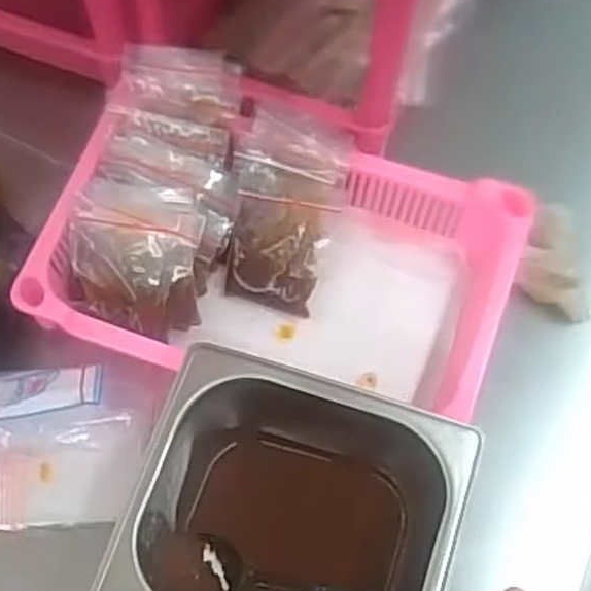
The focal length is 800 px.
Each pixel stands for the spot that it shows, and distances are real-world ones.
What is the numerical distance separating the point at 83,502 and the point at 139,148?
23.8cm

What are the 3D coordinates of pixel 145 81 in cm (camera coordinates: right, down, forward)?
(-10.4, -14.3, 57.9)

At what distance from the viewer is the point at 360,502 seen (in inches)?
19.13

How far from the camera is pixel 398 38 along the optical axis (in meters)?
0.521

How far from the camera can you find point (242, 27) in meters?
0.617

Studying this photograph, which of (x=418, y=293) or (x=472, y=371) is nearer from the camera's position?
(x=472, y=371)

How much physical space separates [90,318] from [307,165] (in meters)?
0.179

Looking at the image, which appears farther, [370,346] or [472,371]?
[370,346]

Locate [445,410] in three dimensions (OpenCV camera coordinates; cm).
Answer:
(9.2, 7.2, 49.5)

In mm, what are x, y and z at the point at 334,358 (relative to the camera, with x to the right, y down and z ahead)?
(27, 46, 563)

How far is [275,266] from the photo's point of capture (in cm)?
56.4

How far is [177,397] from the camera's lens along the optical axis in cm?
44.7

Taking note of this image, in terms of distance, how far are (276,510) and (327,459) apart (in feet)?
0.148

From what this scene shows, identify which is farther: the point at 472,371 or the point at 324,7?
the point at 324,7

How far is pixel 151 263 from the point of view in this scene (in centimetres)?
52.6

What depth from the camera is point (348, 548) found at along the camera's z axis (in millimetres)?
477

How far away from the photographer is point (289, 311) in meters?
0.573

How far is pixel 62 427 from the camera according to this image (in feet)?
1.566

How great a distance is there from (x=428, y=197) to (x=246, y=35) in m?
0.175

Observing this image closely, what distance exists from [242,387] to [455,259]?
0.210m

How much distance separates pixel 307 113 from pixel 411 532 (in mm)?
285
